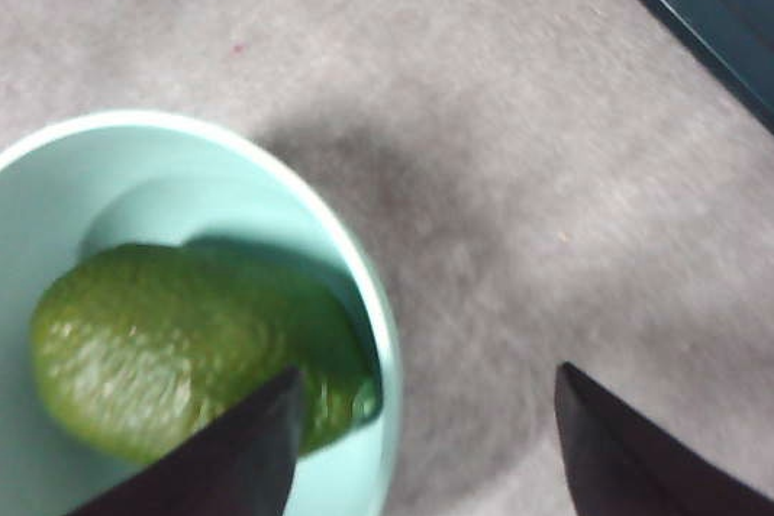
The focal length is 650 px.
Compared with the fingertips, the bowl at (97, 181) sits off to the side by 8.2 cm to the left.
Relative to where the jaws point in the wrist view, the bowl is 2.5 cm up.
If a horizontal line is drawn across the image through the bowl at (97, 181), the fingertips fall below it.
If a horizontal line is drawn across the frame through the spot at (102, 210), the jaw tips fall below it.
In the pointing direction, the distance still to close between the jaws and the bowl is 5.1 cm.
